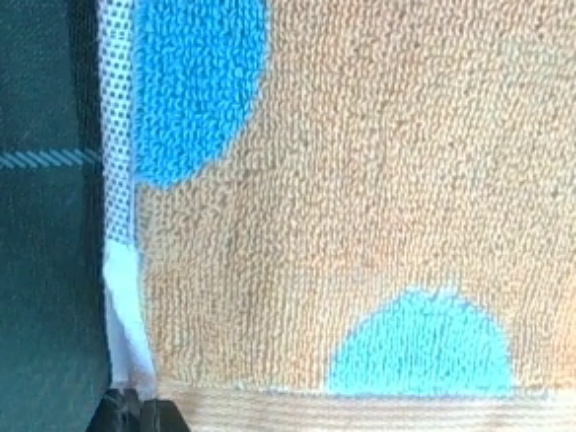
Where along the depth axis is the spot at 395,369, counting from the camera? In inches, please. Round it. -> 6 in or so.
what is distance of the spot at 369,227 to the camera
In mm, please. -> Estimated at 149 mm.
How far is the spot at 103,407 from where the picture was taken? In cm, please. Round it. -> Depth: 13 cm.
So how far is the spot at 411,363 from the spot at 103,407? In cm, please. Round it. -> It comes to 7 cm.
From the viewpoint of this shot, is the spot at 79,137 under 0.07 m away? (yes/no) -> No.
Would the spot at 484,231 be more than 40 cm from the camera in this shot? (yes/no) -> No.
